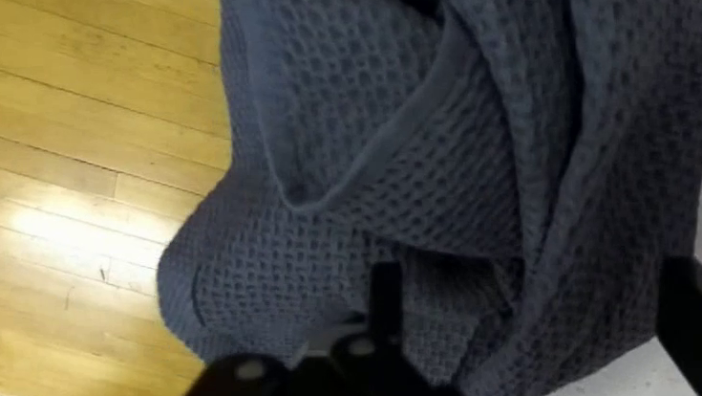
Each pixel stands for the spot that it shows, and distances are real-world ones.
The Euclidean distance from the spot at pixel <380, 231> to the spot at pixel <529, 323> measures 1.8 inches.
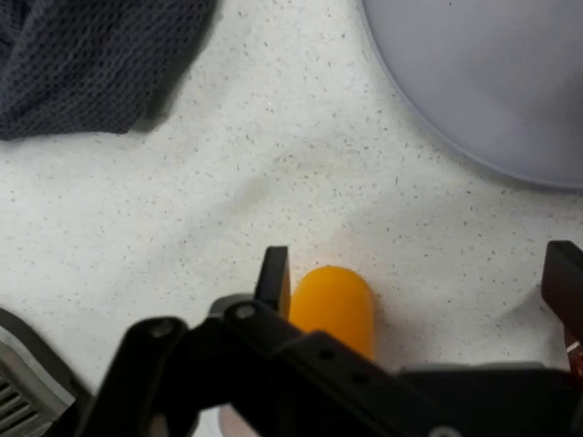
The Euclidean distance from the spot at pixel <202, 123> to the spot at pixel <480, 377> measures 10.1 inches.
